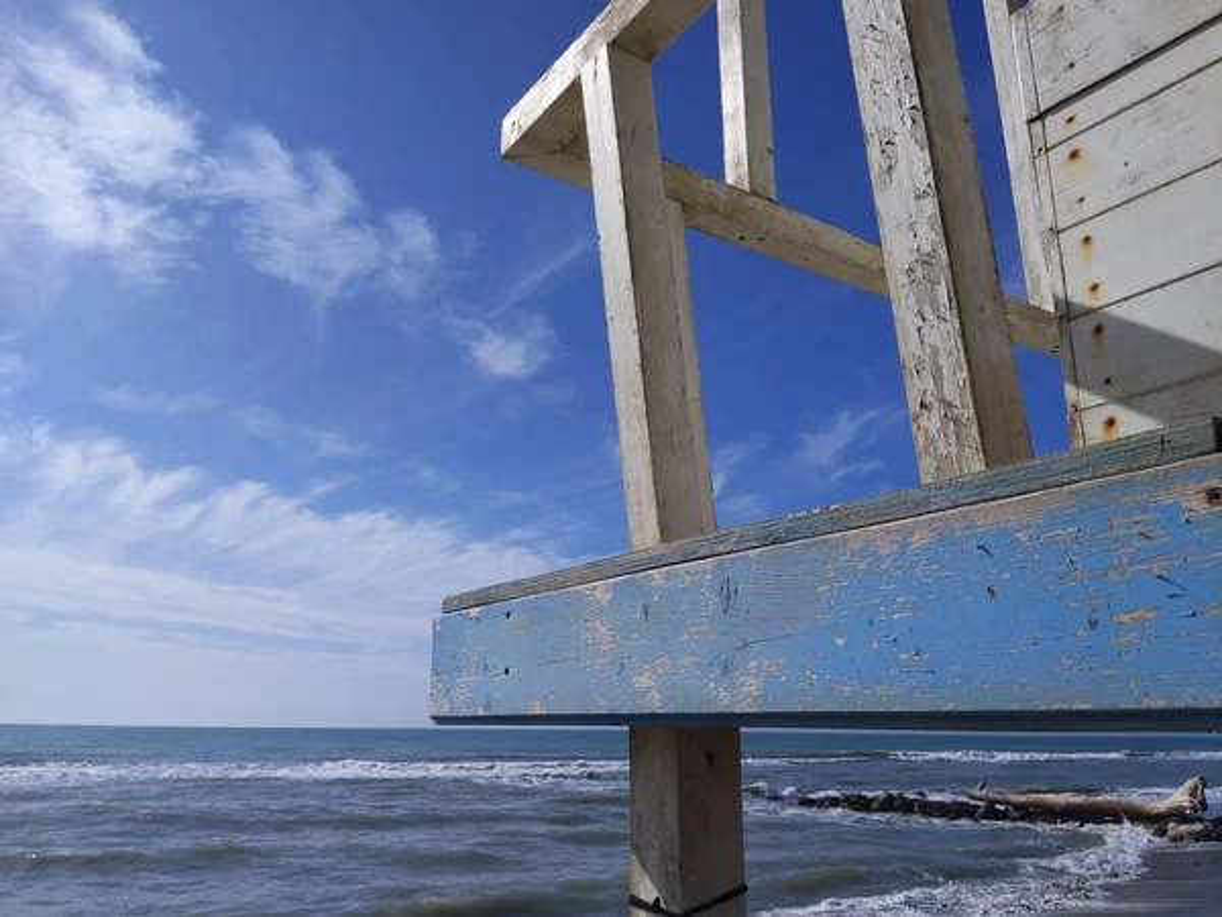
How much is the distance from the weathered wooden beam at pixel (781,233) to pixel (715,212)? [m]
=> 0.16 meters
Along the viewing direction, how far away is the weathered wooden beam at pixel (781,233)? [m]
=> 2.67 meters
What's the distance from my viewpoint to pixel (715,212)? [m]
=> 2.63 meters
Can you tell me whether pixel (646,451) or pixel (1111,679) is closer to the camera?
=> Pixel (1111,679)
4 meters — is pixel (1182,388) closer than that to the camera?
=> Yes
